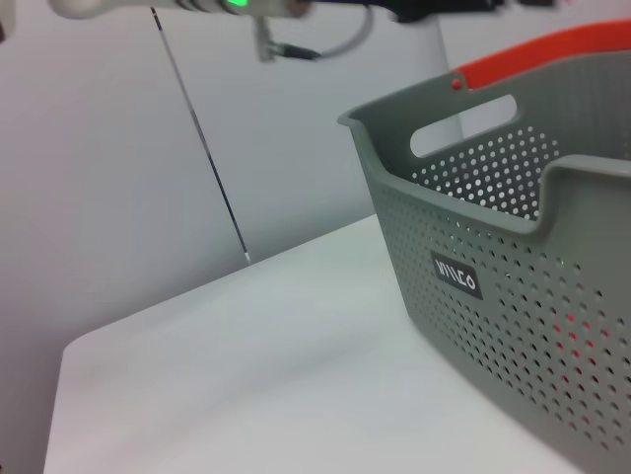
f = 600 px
Operator: does the spot at pixel <447, 349> sit closer to the lens than the spot at pixel <411, 186> does
1: Yes
2: No
Robot: 2
Operator: does the spot at pixel <577, 334> sit closer to the lens than the spot at pixel <399, 239> does
1: No
2: Yes
Robot: 2
Operator: does the spot at pixel <424, 112> sit closer to the lens than the spot at pixel <66, 296> does
1: No
2: Yes
Robot: 2
Operator: Distance of the spot at pixel <8, 280> from camera < 1600 millimetres?
1: Yes
2: No
Robot: 1
